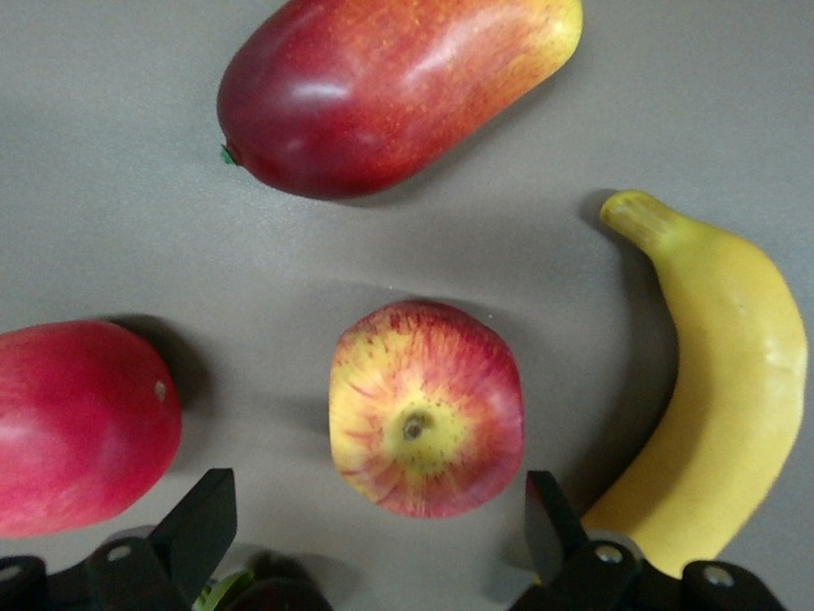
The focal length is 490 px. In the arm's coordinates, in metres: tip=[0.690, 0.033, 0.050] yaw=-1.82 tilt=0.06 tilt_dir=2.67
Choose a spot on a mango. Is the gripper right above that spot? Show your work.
Mango: pixel (394, 88)
Spot straight below the gripper: (380, 497)
Gap right in the picture ≈ 0.009 m
Gap up in the picture ≈ 0.128 m
Picture right, in the arm's axes = (cos(yaw), sin(yaw)) = (cos(-1.82), sin(-1.82)) = (-0.247, -0.969)
Picture up, in the arm's axes = (-sin(yaw), cos(yaw)) = (0.969, -0.247)
Move = gap right × picture right + gap up × picture up = 0.009 × (-0.247, -0.969) + 0.128 × (0.969, -0.247) = (0.122, -0.040) m
Target = tip + move = (0.690, 0.033) + (0.122, -0.040) = (0.812, -0.007) m
Distance to move = √(0.122² + (-0.040)²) = 0.128 m
Lined up (within 0.02 m)? 0.128 ≥ 0.02, so no
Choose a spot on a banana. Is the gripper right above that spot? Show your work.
Banana: pixel (725, 409)
Spot straight below the gripper: (380, 497)
Gap right in the picture ≈ 0.124 m
Gap up in the picture ≈ 0.022 m
Picture right, in the arm's axes = (cos(yaw), sin(yaw)) = (cos(-1.82), sin(-1.82)) = (-0.247, -0.969)
Picture up, in the arm's axes = (-sin(yaw), cos(yaw)) = (0.969, -0.247)
Move = gap right × picture right + gap up × picture up = 0.124 × (-0.247, -0.969) + 0.022 × (0.969, -0.247) = (-0.009, -0.126) m
Target = tip + move = (0.690, 0.033) + (-0.009, -0.126) = (0.681, -0.093) m
Distance to move = √((-0.009)² + (-0.126)²) = 0.126 m
Lined up (within 0.02 m)? 0.126 ≥ 0.02, so no
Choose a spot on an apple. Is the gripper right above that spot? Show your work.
Apple: pixel (426, 409)
Spot straight below the gripper: (380, 497)
Gap right in the picture ≈ 0.016 m
Gap up in the picture ≈ 0.033 m
Picture right, in the arm's axes = (cos(yaw), sin(yaw)) = (cos(-1.82), sin(-1.82)) = (-0.247, -0.969)
Picture up, in the arm's axes = (-sin(yaw), cos(yaw)) = (0.969, -0.247)
Move = gap right × picture right + gap up × picture up = 0.016 × (-0.247, -0.969) + 0.033 × (0.969, -0.247) = (0.028, -0.024) m
Target = tip + move = (0.690, 0.033) + (0.028, -0.024) = (0.718, 0.009) m
Distance to move = √(0.028² + (-0.024)²) = 0.037 m
Lined up (within 0.02 m)? 0.037 ≥ 0.02, so no
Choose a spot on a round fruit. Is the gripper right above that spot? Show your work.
Round fruit: pixel (75, 439)
Spot straight below the gripper: (380, 497)
Gap right in the picture ≈ -0.093 m
Gap up in the picture ≈ 0.026 m
Picture right, in the arm's axes = (cos(yaw), sin(yaw)) = (cos(-1.82), sin(-1.82)) = (-0.247, -0.969)
Picture up, in the arm's axes = (-sin(yaw), cos(yaw)) = (0.969, -0.247)
Move = gap right × picture right + gap up × picture up = -0.093 × (-0.247, -0.969) + 0.026 × (0.969, -0.247) = (0.048, 0.084) m
Target = tip + move = (0.690, 0.033) + (0.048, 0.084) = (0.738, 0.117) m
Distance to move = √(0.048² + 0.084²) = 0.097 m
Lined up (within 0.02 m)? 0.097 ≥ 0.02, so no
